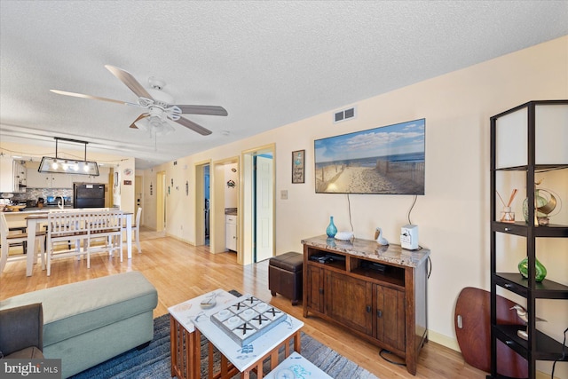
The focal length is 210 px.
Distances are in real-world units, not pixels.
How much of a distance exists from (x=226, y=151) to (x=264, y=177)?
39.3 inches

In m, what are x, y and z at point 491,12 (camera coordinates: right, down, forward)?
(1.20, -1.03, 1.24)

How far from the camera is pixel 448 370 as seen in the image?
160 cm

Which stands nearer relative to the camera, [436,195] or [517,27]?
[517,27]

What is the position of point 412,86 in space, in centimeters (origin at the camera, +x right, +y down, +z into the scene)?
(123, -99, 205)

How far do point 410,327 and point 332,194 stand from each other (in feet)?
4.89

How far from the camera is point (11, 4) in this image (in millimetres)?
1155

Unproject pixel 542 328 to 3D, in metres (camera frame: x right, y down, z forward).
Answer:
(1.78, 0.96, 1.47)

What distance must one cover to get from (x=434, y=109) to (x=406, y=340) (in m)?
1.93

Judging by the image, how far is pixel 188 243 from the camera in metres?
5.62

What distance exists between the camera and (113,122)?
10.1 ft

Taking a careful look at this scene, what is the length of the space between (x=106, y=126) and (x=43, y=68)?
1690 mm

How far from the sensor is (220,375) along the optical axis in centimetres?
147

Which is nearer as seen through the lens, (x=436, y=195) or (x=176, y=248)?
(x=436, y=195)

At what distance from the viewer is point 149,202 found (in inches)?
326

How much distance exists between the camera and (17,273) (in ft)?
11.1

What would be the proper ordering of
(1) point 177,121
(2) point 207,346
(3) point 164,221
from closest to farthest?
1. (2) point 207,346
2. (1) point 177,121
3. (3) point 164,221

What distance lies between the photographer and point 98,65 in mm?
1729

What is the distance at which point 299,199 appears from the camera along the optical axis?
120 inches

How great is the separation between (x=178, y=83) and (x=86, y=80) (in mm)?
814

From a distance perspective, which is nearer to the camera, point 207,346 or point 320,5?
point 320,5

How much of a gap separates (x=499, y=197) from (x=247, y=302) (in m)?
2.07

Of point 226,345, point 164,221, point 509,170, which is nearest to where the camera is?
point 226,345
